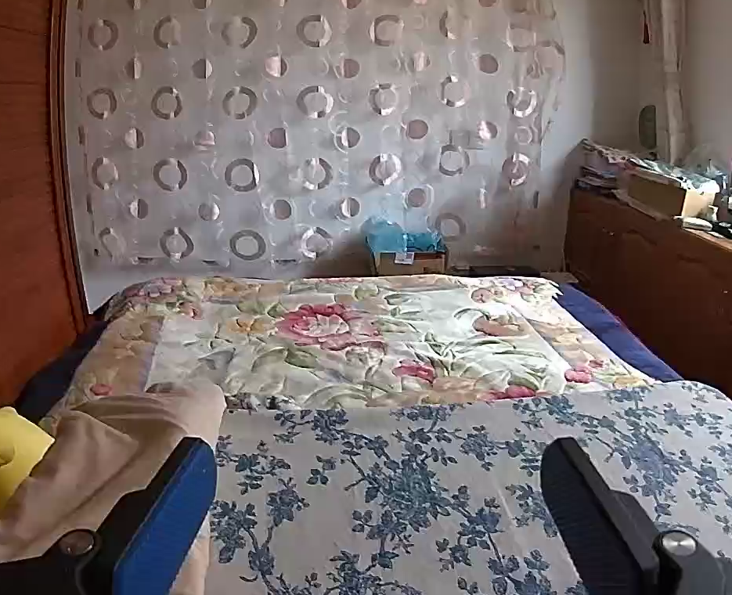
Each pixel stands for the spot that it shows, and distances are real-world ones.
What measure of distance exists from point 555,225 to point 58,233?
2.047m

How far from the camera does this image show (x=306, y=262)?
6.828ft

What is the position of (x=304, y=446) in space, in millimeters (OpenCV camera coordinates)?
(-51, 122, 385)

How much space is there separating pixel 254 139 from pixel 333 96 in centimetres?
36.2

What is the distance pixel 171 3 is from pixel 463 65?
125.1 centimetres

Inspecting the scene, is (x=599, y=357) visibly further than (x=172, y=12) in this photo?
No

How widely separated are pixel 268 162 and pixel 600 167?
1461 mm

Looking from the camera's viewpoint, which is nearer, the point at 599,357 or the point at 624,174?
the point at 599,357

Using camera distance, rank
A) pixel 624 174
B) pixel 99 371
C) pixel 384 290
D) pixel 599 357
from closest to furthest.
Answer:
1. pixel 99 371
2. pixel 599 357
3. pixel 384 290
4. pixel 624 174

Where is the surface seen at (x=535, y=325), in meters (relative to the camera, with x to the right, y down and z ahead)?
(0.449, 0.071, 1.236)

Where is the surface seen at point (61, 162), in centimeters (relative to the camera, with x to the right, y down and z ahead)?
(-75.7, -34.5, 100.4)

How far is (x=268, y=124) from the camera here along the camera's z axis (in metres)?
1.861

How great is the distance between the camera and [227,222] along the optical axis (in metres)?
1.972

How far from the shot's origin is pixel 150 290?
1.316 m

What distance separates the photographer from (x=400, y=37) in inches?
70.98

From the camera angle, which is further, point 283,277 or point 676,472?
point 283,277

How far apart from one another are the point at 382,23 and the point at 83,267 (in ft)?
5.472

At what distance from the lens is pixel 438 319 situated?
1.260m

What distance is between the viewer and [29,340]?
871 millimetres

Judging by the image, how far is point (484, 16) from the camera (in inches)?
71.11

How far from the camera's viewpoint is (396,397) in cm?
90.5

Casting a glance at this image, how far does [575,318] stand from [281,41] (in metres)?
1.504

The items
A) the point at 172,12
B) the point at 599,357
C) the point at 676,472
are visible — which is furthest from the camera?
the point at 172,12
